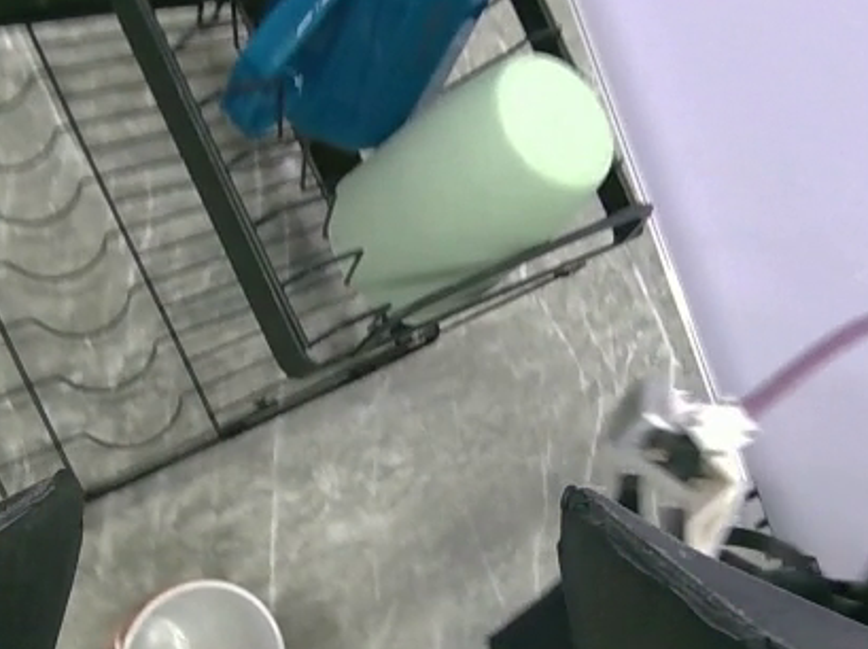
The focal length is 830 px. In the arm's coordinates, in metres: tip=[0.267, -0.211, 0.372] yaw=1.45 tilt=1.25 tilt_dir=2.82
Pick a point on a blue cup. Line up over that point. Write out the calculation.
Blue cup: pixel (376, 5)
Spot straight below the gripper: (7, 609)
Gap right in the picture ~ 0.052 m
Gap up in the picture ~ 0.192 m
Picture right, in the arm's axes = (cos(yaw), sin(yaw)) = (cos(1.45), sin(1.45)) = (0.121, 0.993)
Picture up, in the arm's axes = (-sin(yaw), cos(yaw)) = (-0.993, 0.121)
Move = gap right * picture right + gap up * picture up = 0.052 * (0.121, 0.993) + 0.192 * (-0.993, 0.121) = (-0.184, 0.075) m
Goal = tip + move = (0.267, -0.211) + (-0.184, 0.075) = (0.083, -0.136) m
Length of the move = sqrt((-0.184)**2 + 0.075**2) = 0.199 m
Lined up to begin with (within 0.02 m)? 0.199 >= 0.02, so no
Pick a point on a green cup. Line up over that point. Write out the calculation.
Green cup: pixel (472, 174)
Spot straight below the gripper: (7, 609)
Gap right in the picture ~ 0.089 m
Gap up in the picture ~ 0.135 m
Picture right, in the arm's axes = (cos(yaw), sin(yaw)) = (cos(1.45), sin(1.45)) = (0.121, 0.993)
Picture up, in the arm's axes = (-sin(yaw), cos(yaw)) = (-0.993, 0.121)
Move = gap right * picture right + gap up * picture up = 0.089 * (0.121, 0.993) + 0.135 * (-0.993, 0.121) = (-0.123, 0.105) m
Goal = tip + move = (0.267, -0.211) + (-0.123, 0.105) = (0.144, -0.106) m
Length of the move = sqrt((-0.123)**2 + 0.105**2) = 0.162 m
Lined up to begin with (within 0.02 m)? 0.162 >= 0.02, so no
